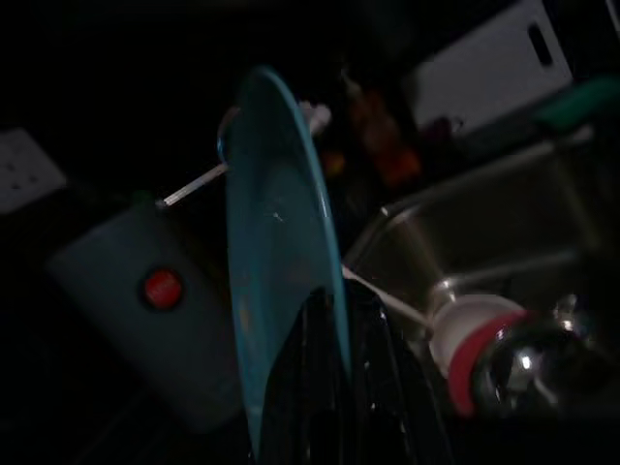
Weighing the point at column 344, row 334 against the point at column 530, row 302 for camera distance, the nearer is the point at column 344, row 334.
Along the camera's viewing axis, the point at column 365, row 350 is 0.078 m out.
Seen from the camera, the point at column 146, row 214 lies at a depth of 0.422 m.
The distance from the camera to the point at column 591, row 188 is 0.590 m.
